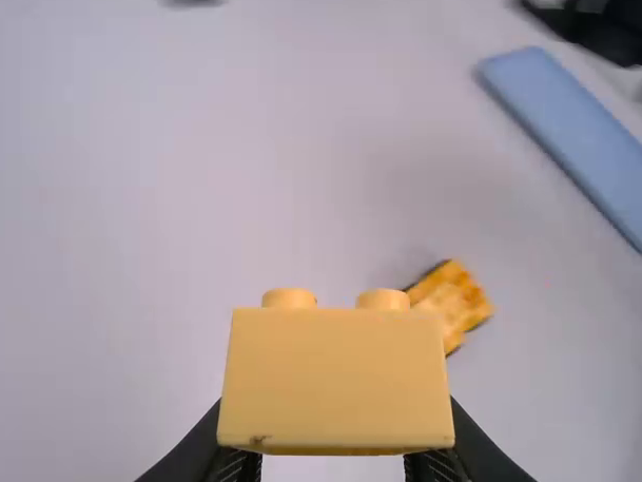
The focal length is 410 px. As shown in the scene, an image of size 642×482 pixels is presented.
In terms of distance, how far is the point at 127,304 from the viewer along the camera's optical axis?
266mm

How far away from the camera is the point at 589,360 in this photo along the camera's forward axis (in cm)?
39.7

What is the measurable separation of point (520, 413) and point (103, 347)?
1.042ft

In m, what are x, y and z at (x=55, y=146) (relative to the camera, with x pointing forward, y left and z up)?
(0.306, 0.195, 0.070)

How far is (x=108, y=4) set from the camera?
0.409 m

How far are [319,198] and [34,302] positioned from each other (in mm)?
224

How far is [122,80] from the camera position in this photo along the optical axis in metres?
0.362

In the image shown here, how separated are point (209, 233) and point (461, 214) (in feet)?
0.880

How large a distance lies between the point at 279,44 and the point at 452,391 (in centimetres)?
41.1

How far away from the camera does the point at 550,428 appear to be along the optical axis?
1.107ft

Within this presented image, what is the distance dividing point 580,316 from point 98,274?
0.452 meters

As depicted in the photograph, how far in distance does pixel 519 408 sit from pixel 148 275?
310 mm

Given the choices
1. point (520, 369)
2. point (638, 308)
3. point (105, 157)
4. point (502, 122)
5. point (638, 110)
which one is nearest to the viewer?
point (105, 157)

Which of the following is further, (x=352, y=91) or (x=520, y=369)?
(x=352, y=91)

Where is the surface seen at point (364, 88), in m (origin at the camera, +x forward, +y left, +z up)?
(0.495, -0.052, 0.185)

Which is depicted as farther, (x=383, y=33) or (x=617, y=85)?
(x=617, y=85)

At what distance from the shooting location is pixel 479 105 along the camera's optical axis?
0.583 m

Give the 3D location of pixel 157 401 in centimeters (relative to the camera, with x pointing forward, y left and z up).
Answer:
(24.4, 9.6, -9.4)

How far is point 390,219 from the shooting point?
0.395m

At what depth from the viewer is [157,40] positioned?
0.406 m

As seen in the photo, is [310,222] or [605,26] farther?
[310,222]

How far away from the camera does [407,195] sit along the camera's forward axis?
0.422 meters

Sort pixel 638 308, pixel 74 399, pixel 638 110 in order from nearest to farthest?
pixel 74 399 < pixel 638 308 < pixel 638 110
